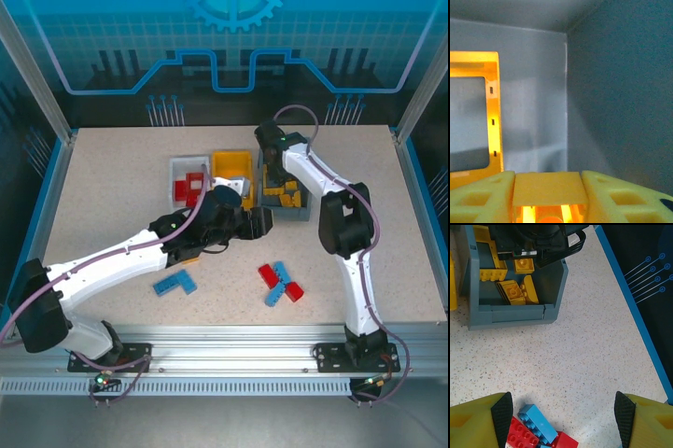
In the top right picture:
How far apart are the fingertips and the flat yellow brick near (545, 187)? 1.1 centimeters.
